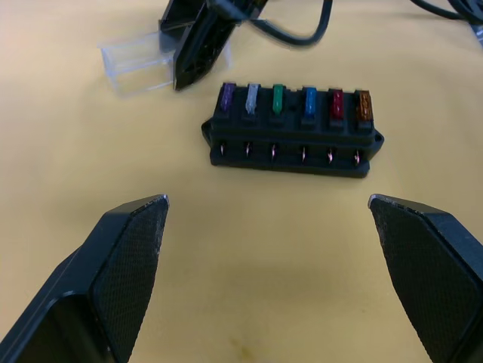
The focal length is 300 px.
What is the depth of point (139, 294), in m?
0.074
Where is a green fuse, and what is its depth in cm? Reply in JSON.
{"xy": [279, 87], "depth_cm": 16.9}
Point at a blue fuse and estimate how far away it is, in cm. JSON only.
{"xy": [250, 105], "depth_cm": 16.4}
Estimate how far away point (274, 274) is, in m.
0.140
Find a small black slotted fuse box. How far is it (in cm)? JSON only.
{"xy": [309, 130], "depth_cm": 16.1}
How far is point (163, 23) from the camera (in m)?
0.253
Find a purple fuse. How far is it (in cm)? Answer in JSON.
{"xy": [229, 87], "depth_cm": 17.2}
